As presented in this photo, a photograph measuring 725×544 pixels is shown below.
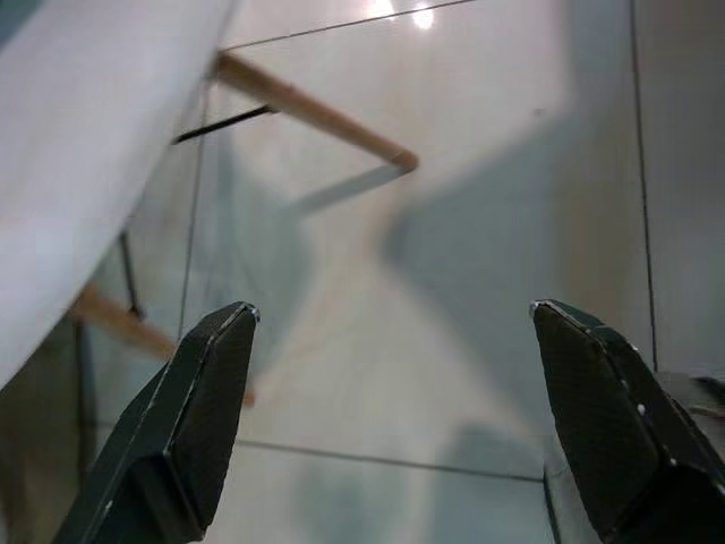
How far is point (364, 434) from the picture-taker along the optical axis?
0.565 meters

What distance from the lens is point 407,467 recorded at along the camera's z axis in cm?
54.4

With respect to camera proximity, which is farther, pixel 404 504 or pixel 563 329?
pixel 404 504

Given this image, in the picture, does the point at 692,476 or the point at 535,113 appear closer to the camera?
the point at 692,476

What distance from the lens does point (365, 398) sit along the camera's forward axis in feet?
1.869

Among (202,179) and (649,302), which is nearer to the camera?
(649,302)

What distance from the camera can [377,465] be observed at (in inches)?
22.06

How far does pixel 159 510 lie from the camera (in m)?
0.069

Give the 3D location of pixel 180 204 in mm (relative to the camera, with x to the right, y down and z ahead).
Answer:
(-317, -116, 785)

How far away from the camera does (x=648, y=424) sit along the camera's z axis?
6.9 centimetres

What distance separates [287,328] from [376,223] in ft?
0.613

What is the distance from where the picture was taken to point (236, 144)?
2.505 feet

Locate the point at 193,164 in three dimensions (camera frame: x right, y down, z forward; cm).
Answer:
(-29.9, -18.6, 79.5)

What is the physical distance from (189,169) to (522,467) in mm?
680

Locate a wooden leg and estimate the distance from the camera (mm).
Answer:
[307,111], 450 mm

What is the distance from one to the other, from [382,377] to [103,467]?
20.19 inches

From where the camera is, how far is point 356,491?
57.3cm
